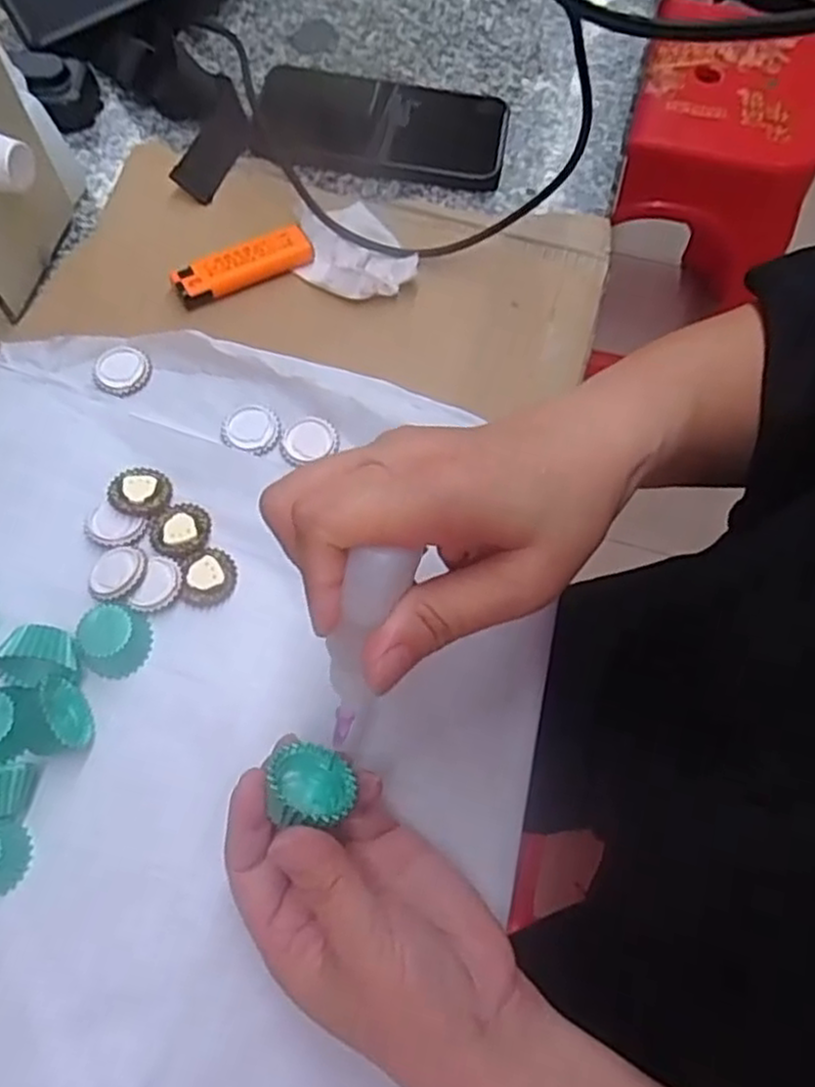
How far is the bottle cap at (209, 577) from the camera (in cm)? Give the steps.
Opposite edges: (208, 547), (208, 608)
Actual size parallel to the image plane ~ 2.9 cm
Apparent size = 608 - 547 = 61 px
Focal length ~ 740 px
Distance from the camera = focal length * actual size / apparent size = 740 * 2.9 / 61 = 35.2 cm
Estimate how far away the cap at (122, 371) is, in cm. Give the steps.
Opposite edges: (92, 371), (151, 371)
Actual size parallel to the image plane ~ 3.1 cm
Apparent size = 151 - 92 = 59 px
Distance from the camera = focal length * actual size / apparent size = 740 * 3.1 / 59 = 38.9 cm
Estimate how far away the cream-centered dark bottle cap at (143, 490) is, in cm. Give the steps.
Opposite edges: (107, 494), (172, 494)
Actual size parallel to the image plane ~ 3.2 cm
Apparent size = 172 - 107 = 65 px
Distance from the camera = focal length * actual size / apparent size = 740 * 3.2 / 65 = 36.4 cm
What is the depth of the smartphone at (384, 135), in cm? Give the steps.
Opposite edges: (259, 110), (504, 150)
Actual size parallel to the image plane ~ 16.3 cm
Apparent size = sqrt((504 - 259)**2 + (150 - 110)**2) = 248 px
Distance from the camera = focal length * actual size / apparent size = 740 * 16.3 / 248 = 48.6 cm
